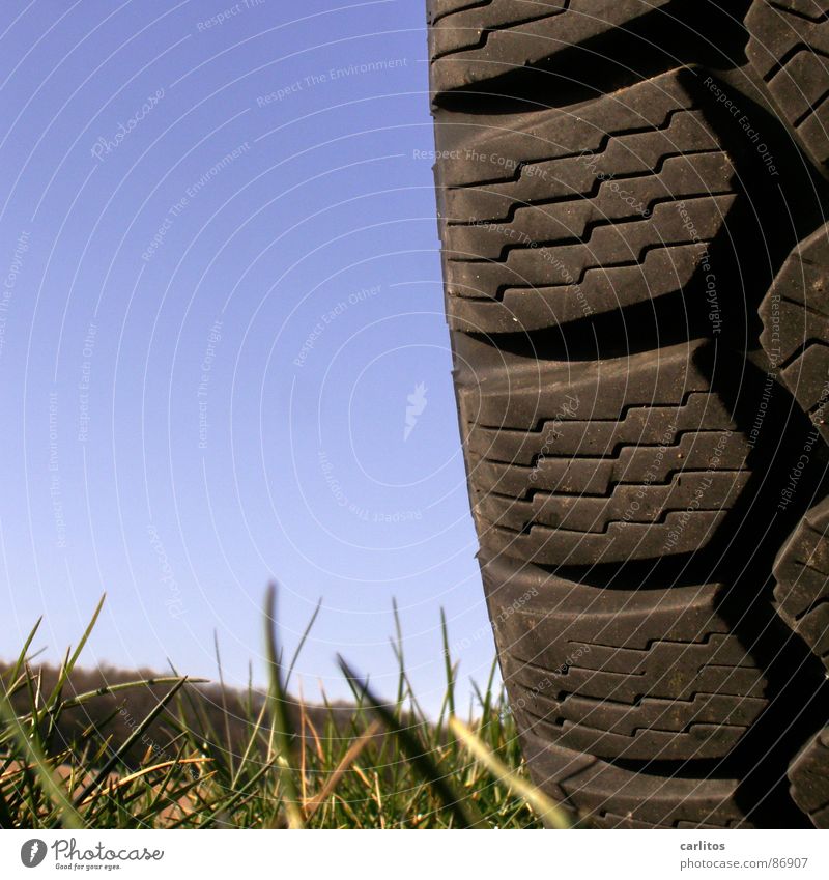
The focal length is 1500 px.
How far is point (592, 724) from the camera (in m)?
0.27
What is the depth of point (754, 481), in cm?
25.0
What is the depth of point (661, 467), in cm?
25.1
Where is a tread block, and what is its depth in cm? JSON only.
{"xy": [582, 208], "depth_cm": 24.7}
